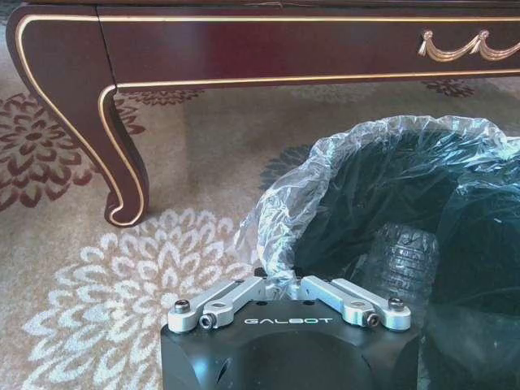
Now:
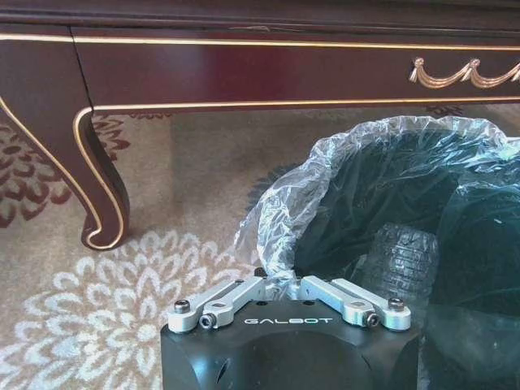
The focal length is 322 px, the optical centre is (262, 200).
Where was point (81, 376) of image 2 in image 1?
[111, 338]
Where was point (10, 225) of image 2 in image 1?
[37, 205]
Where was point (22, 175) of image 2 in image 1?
[45, 160]
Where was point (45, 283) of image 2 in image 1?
[72, 256]
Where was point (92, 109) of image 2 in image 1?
[115, 86]
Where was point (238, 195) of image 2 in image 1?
[251, 175]
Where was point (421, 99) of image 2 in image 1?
[430, 73]
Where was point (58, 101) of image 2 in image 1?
[84, 80]
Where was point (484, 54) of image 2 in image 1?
[493, 25]
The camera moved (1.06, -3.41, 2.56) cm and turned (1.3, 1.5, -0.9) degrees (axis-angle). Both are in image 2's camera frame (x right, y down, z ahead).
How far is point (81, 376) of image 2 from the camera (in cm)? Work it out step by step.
Same point in image 1: (111, 338)
Lens distortion: small
Without the rotation = (111, 338) rotated by (-1.3, -1.5, 0.9) degrees = (97, 346)
Parallax in y = 346 - 376 = -30 px
Pixels from centre = 346 - 200 = 146 px
Depth = (focal length * move down - pixels from centre * move ahead) / parallax = (322 * (-3.41) - 146 * 2.56) / (-30) = (-1098.02 - 373.76) / (-30) = -1471.78 / (-30) = 49.1 cm
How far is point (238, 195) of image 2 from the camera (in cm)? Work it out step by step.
Same point in image 1: (251, 175)
Lens distortion: small
Without the rotation = (251, 175) rotated by (-1.3, -1.5, 0.9) degrees = (243, 182)
Parallax in y = 182 - 195 = -13 px
Pixels from centre = 182 - 200 = -18 px
Depth = (focal length * move down - pixels from centre * move ahead) / parallax = (322 * (-3.41) - (-18) * 2.56) / (-13) = (-1098.02 - (-46.08)) / (-13) = -1051.94 / (-13) = 80.9 cm
